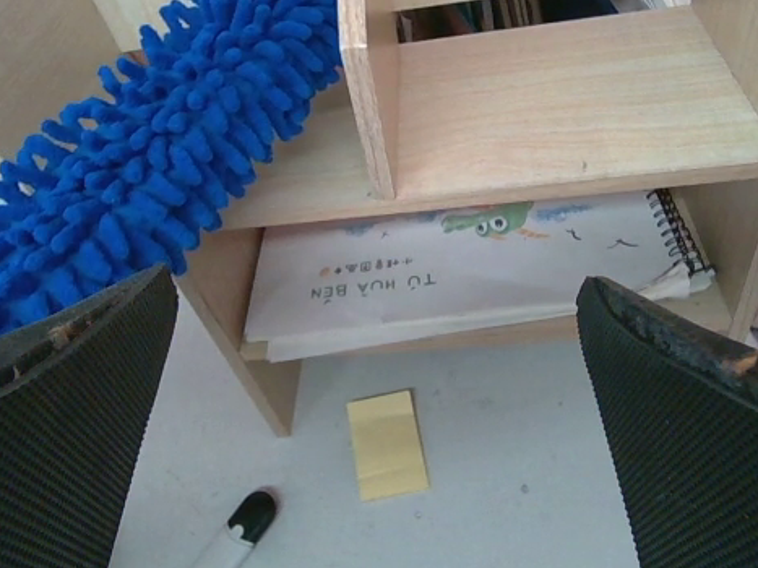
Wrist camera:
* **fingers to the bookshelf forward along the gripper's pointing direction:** 17cm.
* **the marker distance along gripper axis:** 2cm.
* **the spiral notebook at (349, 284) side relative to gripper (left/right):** Left.
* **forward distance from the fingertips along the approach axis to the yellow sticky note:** 11cm.
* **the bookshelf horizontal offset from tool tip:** 16cm right.
